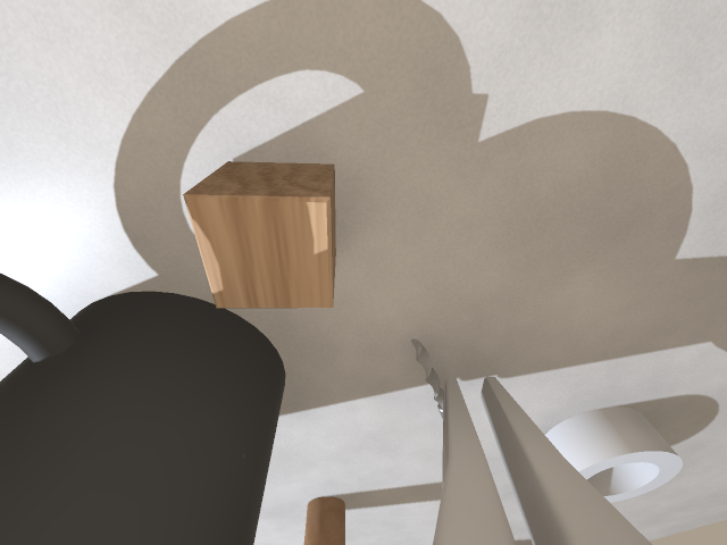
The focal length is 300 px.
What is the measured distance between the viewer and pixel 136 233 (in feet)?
0.262

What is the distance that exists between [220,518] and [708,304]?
6.23 inches

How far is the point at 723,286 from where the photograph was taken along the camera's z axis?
100mm

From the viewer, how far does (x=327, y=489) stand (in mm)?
167

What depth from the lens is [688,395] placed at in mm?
134

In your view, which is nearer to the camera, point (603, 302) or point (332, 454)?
point (603, 302)

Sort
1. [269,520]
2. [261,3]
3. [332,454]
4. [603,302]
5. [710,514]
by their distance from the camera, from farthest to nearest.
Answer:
[710,514] > [269,520] > [332,454] > [603,302] > [261,3]

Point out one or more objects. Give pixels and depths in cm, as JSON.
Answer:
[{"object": "mug", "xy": [134, 421], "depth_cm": 6.1}, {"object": "block", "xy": [267, 234], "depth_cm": 5.5}]

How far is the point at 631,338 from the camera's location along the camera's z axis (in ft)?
0.366

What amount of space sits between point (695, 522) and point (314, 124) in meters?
0.374

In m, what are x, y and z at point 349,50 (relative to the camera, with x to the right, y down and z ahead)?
(-0.003, -0.044, 0.061)

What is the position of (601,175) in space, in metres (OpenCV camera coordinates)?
(0.061, -0.025, 0.077)

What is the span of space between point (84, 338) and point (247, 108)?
6.7 cm

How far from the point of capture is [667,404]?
5.38 inches

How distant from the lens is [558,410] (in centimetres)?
13.5

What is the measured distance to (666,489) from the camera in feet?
0.621

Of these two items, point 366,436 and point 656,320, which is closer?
point 656,320

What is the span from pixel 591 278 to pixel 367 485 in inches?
5.96
